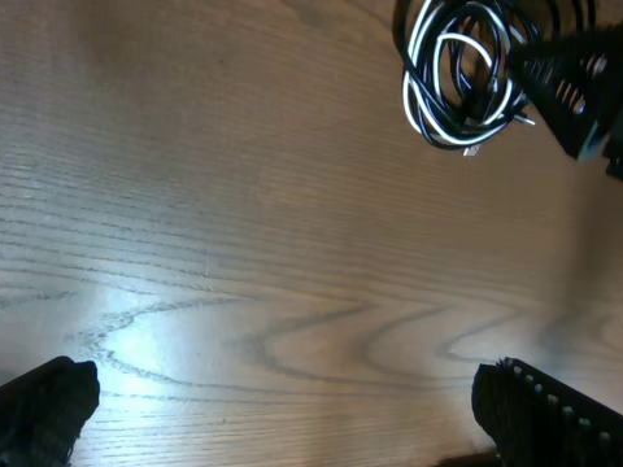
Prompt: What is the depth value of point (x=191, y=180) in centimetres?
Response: Around 24.8 centimetres.

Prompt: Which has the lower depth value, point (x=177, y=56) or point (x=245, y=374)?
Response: Point (x=177, y=56).

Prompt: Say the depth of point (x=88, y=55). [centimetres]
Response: Around 20.4 centimetres.

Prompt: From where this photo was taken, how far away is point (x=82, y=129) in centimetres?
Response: Around 21.4 centimetres.

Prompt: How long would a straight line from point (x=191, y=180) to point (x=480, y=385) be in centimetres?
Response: Around 19.9 centimetres.

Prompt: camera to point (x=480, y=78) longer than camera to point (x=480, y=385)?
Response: Yep.

